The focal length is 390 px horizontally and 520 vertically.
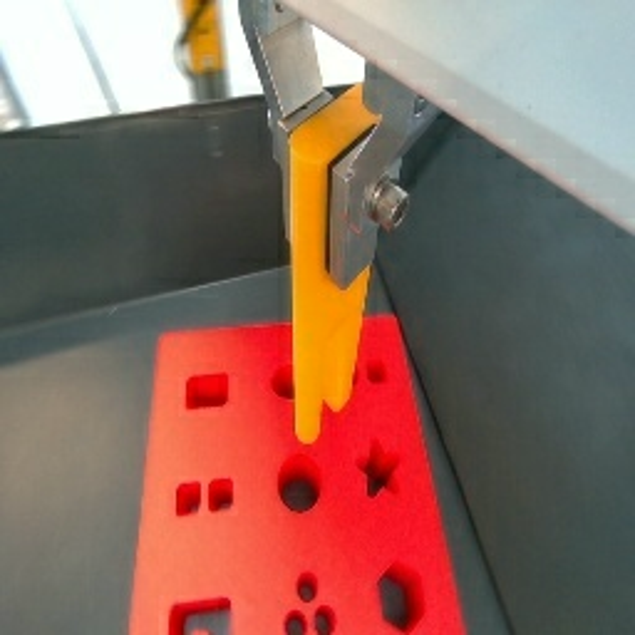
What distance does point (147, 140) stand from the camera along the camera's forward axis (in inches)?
14.23

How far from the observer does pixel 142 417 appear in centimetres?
37.6

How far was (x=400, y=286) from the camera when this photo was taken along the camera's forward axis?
446 mm

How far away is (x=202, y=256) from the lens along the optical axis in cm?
43.3

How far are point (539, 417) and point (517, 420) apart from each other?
0.70 inches

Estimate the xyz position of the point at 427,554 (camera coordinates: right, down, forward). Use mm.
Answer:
(89, 134, 290)

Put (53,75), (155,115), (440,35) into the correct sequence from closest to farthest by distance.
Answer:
(440,35), (155,115), (53,75)

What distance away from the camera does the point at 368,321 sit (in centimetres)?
38.2

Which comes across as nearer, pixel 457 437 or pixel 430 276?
pixel 457 437

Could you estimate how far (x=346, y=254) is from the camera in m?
0.135

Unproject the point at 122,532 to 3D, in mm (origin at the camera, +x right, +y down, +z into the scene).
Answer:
(-161, 139, 330)

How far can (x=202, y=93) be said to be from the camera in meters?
0.408

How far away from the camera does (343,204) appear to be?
12.2 cm

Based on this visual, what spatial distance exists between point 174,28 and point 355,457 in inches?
14.83

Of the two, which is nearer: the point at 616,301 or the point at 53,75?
the point at 616,301

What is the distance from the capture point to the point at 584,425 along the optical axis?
300 millimetres

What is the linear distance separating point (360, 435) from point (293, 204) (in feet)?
0.753

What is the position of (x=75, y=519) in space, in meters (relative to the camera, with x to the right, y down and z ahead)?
(-0.203, 0.132, 0.332)

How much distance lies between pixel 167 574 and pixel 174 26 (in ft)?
1.296

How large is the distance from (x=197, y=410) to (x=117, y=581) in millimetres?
121

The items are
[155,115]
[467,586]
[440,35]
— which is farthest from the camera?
[155,115]

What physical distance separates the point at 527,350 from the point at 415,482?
0.134 metres

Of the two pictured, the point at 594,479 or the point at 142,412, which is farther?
the point at 142,412
